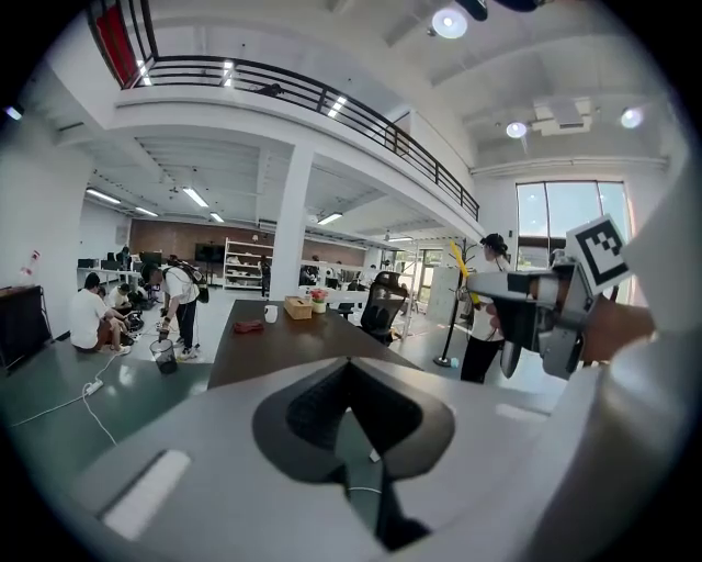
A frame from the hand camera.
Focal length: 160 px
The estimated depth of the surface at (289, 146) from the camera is 134 cm.
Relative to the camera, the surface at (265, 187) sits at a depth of 278 cm.
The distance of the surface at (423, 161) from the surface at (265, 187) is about 311 cm.
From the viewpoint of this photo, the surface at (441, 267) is 484 cm away.
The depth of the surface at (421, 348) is 251 cm.
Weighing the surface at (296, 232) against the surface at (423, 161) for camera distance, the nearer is the surface at (296, 232).
